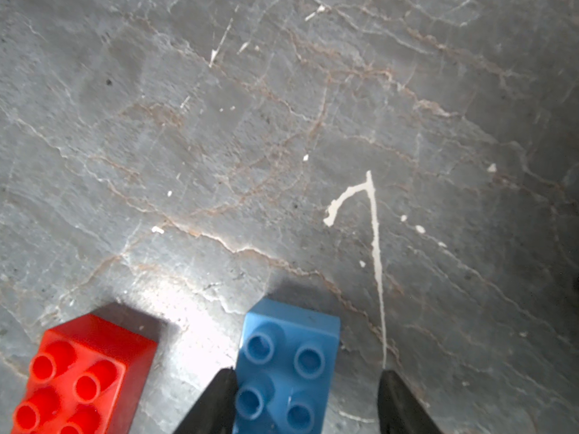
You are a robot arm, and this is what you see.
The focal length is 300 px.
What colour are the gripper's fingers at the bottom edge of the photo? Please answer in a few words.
Black.
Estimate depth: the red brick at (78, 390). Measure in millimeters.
101
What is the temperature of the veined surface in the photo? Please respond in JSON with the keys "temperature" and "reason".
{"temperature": null, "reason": "The temperature of the surface cannot be determined from a photo."}
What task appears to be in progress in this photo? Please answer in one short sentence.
The gripper appears to be positioned to pick up a toy brick.
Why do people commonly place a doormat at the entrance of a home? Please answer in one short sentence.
A doormat allows people to wipe dirt and moisture from their shoes before they enter.
